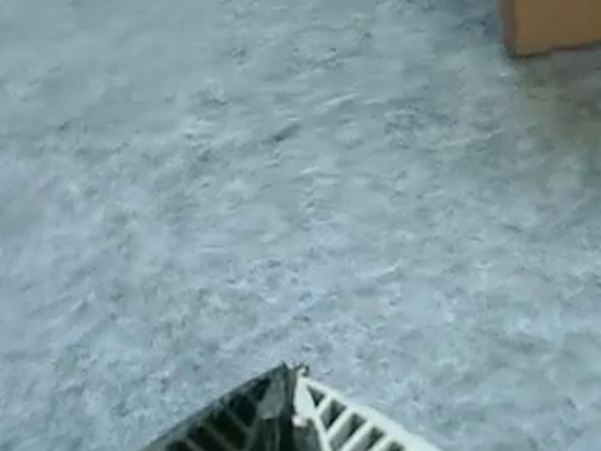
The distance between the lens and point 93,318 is 18.7 cm.
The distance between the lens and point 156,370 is 17.7 cm.
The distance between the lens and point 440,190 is 17.6 cm.
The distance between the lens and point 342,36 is 19.9 cm.
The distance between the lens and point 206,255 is 18.5 cm.
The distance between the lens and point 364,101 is 19.0 cm.
